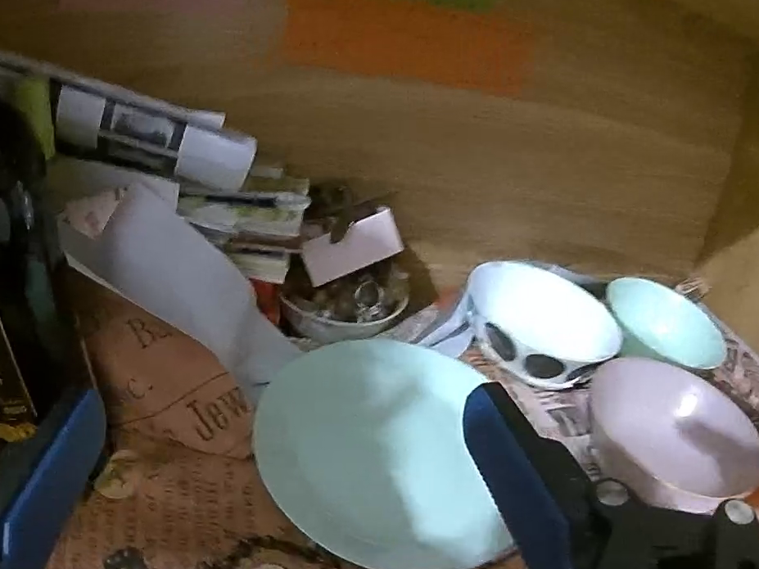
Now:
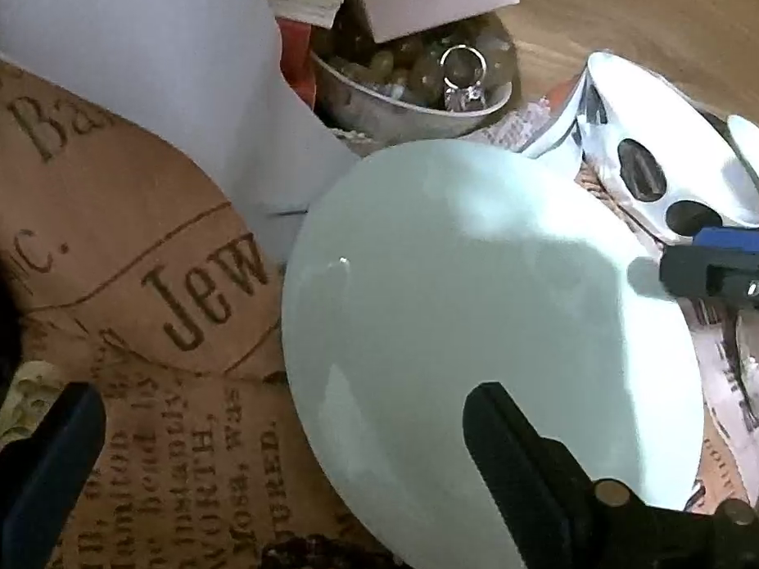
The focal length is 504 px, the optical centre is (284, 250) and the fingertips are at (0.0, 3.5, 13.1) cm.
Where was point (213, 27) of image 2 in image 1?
[220, 290]
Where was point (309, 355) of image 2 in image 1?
[266, 445]
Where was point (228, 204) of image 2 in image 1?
[228, 373]
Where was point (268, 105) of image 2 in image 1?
[250, 325]
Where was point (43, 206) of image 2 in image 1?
[141, 369]
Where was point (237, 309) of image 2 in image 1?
[232, 423]
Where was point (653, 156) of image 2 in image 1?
[503, 333]
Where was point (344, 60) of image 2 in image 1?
[298, 297]
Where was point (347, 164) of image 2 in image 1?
[295, 357]
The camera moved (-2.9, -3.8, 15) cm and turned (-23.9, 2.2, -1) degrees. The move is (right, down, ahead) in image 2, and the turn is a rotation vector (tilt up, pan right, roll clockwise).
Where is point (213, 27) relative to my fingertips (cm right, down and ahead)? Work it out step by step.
Same point in image 1: (220, 290)
Lens distortion: too large to triangulate
Depth ~ 12.1 cm
Right of the camera ~ -1.9 cm
Down from the camera ~ -5.8 cm
From the fingertips = (right, down, depth) - fingertips = (-1.9, -5.8, 12.1) - (0.0, 3.5, 13.1) = (-1.9, -9.3, -1.0) cm
If I closed now, would that point be between the fingertips? no
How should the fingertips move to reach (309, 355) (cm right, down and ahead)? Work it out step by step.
Same point in image 1: (266, 445)
Lens distortion: too large to triangulate
Depth ~ 13.6 cm
Right of the camera = (x - centre x) * depth / focal length = (309 - 284) * 13.6 / 504 = 0.7 cm
Down from the camera = (y - centre y) * depth / focal length = (355 - 250) * 13.6 / 504 = 2.8 cm
From the fingertips = (right, down, depth) - fingertips = (0.7, 2.8, 13.6) - (0.0, 3.5, 13.1) = (0.7, -0.7, 0.5) cm
If I closed now, would that point be between the fingertips? maybe
